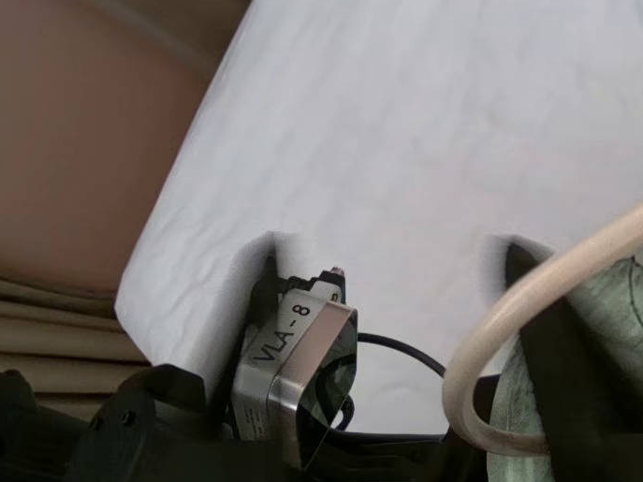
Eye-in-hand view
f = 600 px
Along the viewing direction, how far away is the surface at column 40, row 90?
1426 mm.
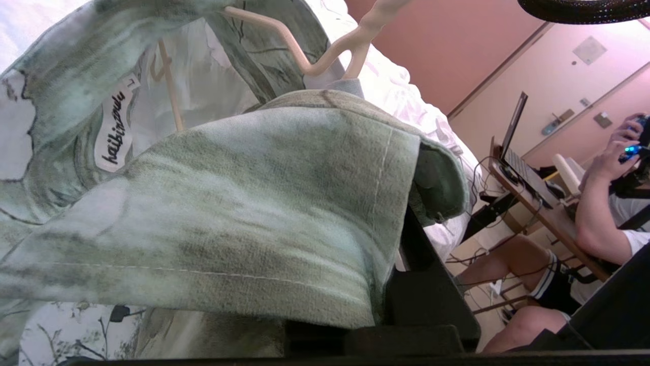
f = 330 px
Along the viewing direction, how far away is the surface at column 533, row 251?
1481 mm.
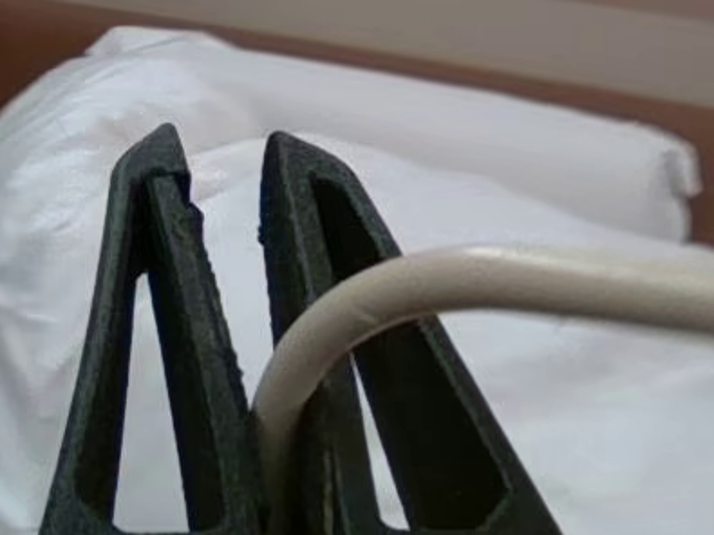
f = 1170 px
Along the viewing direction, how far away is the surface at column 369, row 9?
1685 mm.
